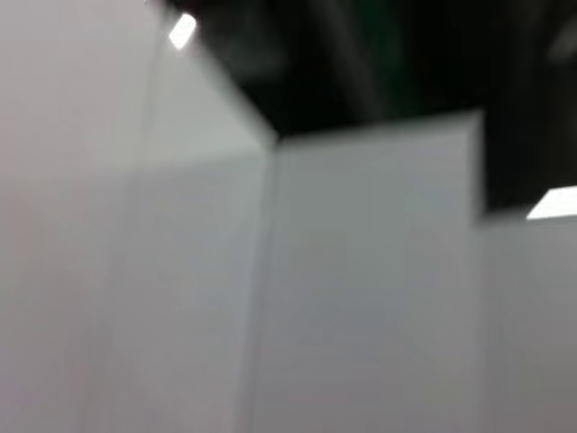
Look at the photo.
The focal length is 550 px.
[INFO] viewer distance to the spot at column 434, row 51: 7.3 ft.
[INFO] viewer distance to the spot at column 523, row 149: 7.1 ft.
[INFO] measured depth of the spot at column 389, row 84: 7.3 ft.
[INFO] the spot at column 441, row 210 depth: 2.9 ft.
[INFO] depth at the spot at column 490, row 416: 2.6 ft.
[INFO] nearer to lens (the spot at column 249, row 345 / the spot at column 440, row 50): The spot at column 249, row 345.
